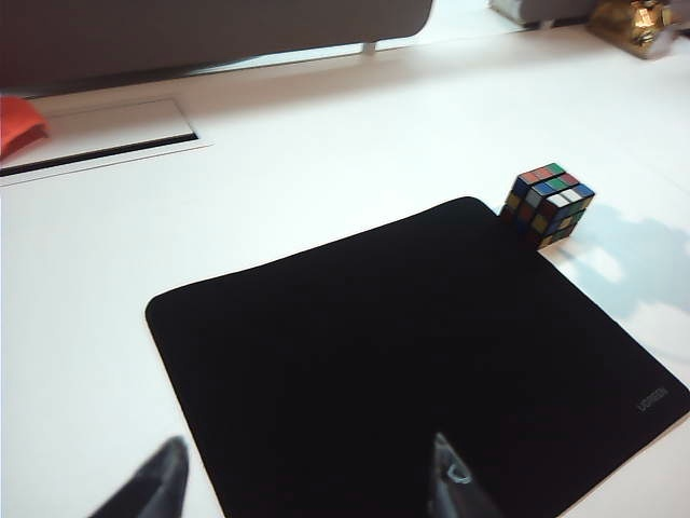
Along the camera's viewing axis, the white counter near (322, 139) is 59 centimeters out.
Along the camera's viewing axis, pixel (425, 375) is 38 centimeters out.
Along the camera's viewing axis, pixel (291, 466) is 32 centimeters out.
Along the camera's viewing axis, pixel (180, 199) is 49 centimeters out.
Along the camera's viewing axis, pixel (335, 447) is 34 centimeters out.
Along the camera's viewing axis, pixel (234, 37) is 63 centimeters out.
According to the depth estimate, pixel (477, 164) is 60 centimeters from the camera.
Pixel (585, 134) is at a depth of 69 centimeters.
